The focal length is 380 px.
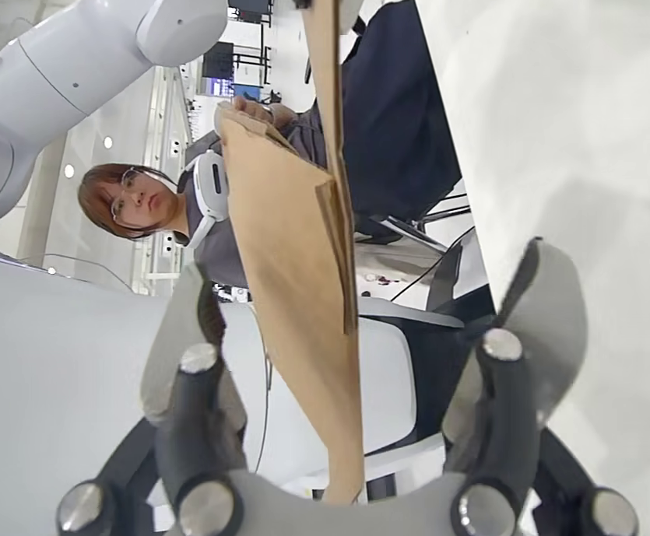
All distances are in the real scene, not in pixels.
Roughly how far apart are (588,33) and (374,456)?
439mm

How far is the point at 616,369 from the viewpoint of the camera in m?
0.207

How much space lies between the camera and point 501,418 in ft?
0.207

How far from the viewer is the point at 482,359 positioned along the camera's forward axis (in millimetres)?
72

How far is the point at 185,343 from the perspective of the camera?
0.308 feet

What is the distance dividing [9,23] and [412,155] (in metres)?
5.662

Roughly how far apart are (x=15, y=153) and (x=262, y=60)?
501.5 cm

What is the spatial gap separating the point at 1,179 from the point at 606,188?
540 mm

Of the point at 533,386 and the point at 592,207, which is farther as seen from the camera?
the point at 592,207

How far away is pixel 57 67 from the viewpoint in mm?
351

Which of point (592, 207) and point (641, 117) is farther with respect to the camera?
point (592, 207)

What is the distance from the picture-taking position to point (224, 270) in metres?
0.880

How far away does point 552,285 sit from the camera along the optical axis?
0.256 feet

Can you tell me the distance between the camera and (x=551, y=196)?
0.251m

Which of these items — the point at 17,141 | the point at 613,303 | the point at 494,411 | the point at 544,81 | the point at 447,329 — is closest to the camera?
the point at 494,411

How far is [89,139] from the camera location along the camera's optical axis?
435.7 cm

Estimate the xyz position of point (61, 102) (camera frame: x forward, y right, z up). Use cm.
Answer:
(37.0, -26.1, 16.4)

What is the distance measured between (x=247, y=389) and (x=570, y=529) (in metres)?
0.342

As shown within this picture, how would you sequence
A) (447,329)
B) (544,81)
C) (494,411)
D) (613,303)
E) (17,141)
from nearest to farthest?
(494,411), (613,303), (544,81), (17,141), (447,329)

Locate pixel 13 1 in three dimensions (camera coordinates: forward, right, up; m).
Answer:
(4.025, -3.540, 2.999)

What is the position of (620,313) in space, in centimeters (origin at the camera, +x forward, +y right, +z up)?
(20.2, 17.7, -2.7)

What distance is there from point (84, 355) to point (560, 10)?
1.486 feet

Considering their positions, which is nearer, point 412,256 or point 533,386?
point 533,386
